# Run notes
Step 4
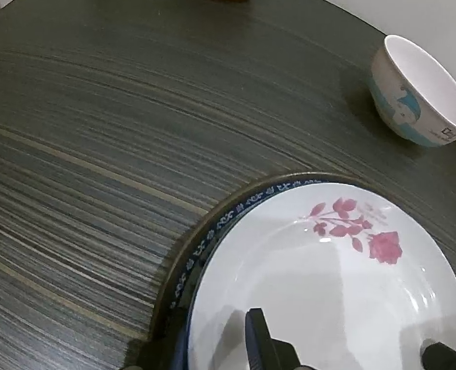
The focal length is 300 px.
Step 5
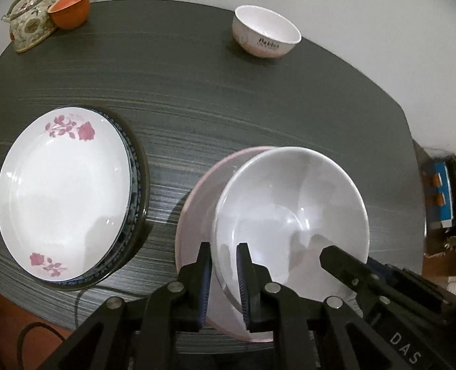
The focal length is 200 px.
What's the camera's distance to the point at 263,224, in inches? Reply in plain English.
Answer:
Estimated at 6.2 inches.
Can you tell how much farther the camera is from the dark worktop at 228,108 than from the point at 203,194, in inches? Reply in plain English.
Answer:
Just about 3.6 inches.
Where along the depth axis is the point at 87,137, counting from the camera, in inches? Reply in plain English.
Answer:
Close to 6.3 inches.
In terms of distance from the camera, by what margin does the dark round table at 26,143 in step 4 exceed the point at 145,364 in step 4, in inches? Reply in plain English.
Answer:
About 3.3 inches further away.
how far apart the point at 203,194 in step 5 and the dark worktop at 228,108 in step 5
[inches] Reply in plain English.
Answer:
Somewhere around 5.4 inches.
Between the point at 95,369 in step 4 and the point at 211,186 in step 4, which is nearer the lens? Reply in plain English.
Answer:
The point at 95,369 in step 4.
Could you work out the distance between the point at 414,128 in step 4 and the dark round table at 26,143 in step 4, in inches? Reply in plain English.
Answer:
Close to 10.8 inches.
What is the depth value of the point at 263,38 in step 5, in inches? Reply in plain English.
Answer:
The camera is 8.9 inches from the point at 263,38 in step 5.
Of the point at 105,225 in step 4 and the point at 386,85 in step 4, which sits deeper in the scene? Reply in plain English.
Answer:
The more distant is the point at 386,85 in step 4.
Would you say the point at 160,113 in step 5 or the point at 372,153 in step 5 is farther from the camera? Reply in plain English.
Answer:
That would be the point at 372,153 in step 5.
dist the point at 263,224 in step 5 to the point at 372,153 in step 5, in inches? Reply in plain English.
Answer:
Roughly 12.3 inches in a straight line.
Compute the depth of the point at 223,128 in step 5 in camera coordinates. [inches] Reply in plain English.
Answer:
9.1 inches, roughly.
